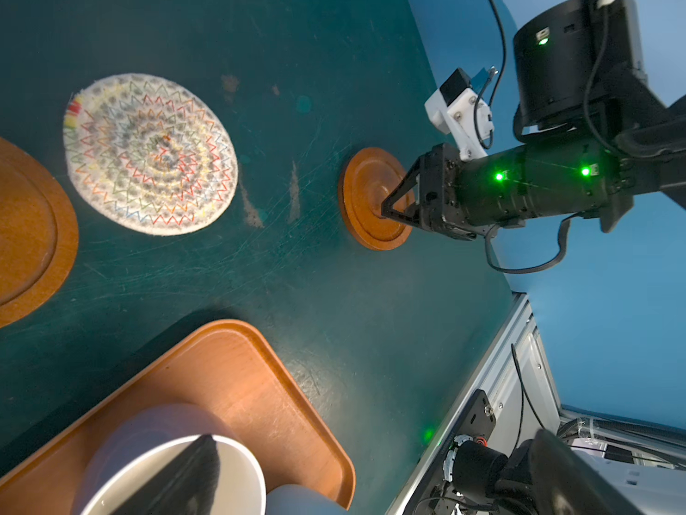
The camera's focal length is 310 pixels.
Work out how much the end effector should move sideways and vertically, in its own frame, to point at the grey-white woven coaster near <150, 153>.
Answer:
Left by 155 millimetres, up by 54 millimetres
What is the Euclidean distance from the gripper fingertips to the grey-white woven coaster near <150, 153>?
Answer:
Around 235 millimetres
